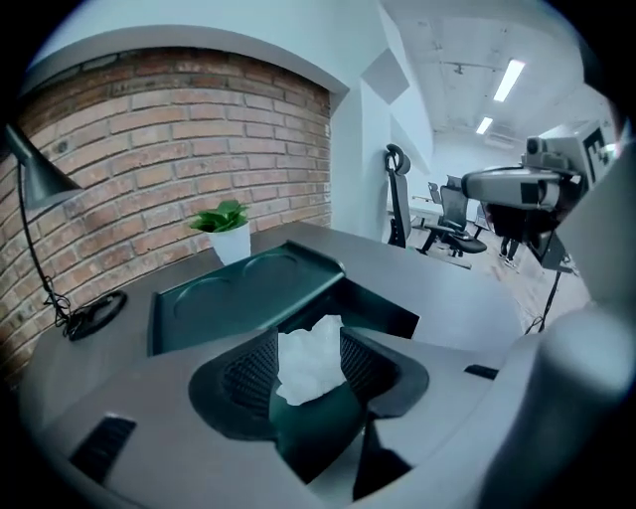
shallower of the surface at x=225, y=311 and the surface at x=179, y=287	surface at x=225, y=311
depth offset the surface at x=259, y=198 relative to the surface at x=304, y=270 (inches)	13.3
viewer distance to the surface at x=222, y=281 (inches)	7.3
